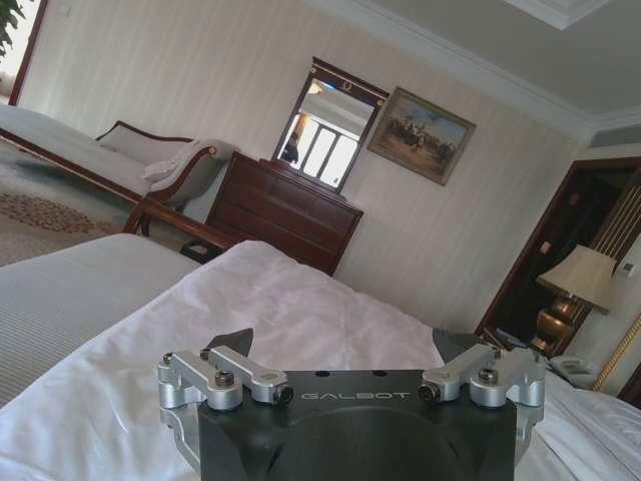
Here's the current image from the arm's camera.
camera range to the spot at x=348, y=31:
346 cm.
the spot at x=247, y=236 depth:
334 cm.
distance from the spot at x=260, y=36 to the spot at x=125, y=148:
158 cm.
